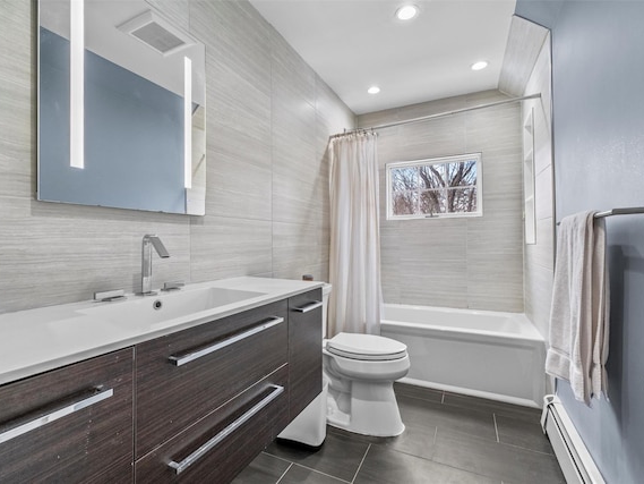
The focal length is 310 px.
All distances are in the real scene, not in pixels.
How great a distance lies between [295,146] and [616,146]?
1.79 metres

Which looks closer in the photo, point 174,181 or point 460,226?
point 174,181

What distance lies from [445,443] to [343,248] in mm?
1457

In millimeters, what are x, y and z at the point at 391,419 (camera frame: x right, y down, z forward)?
(405, 1050, 1870)

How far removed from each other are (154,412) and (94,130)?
3.17ft

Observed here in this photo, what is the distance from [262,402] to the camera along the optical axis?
1075 millimetres

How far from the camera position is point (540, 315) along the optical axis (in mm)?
2320

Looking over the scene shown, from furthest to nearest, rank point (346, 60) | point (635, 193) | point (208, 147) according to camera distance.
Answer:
point (346, 60) > point (208, 147) > point (635, 193)

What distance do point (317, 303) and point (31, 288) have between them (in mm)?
1051

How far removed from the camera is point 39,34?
37.6 inches

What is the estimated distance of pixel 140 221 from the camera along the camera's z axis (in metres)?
1.26

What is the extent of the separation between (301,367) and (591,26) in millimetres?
1888

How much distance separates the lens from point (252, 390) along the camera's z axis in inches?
41.5

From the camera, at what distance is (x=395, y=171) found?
344cm

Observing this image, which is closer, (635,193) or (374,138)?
(635,193)

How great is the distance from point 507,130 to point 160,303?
3168mm

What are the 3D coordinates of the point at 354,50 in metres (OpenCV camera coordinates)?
(0.24, -1.43, 2.35)

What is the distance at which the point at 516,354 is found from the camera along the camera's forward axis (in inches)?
88.2

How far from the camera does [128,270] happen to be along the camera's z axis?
1.20 meters

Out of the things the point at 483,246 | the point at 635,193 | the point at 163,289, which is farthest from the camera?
the point at 483,246

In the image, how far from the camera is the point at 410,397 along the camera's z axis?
7.59 ft

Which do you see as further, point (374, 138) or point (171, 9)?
point (374, 138)

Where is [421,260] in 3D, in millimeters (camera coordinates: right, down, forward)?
(1007, 183, 3223)
